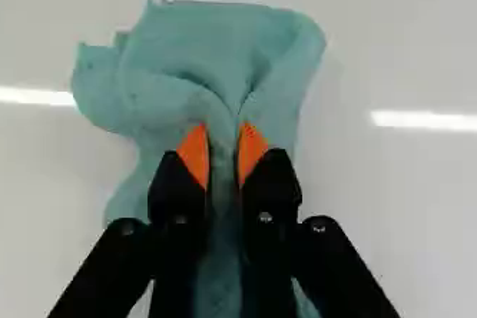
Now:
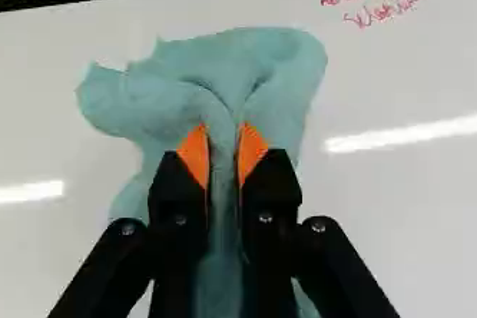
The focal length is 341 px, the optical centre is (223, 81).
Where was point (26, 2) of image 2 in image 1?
out of view
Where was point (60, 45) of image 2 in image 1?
out of view
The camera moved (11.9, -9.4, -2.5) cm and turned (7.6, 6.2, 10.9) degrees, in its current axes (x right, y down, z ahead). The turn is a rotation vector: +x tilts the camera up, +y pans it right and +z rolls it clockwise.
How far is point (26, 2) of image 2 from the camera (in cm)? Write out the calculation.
Same point in image 1: out of view, so can't triangulate
Estimated depth ≈ 48.4 cm
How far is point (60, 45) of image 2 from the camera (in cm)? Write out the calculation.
Same point in image 1: out of view, so can't triangulate
Estimated depth ≈ 43.1 cm
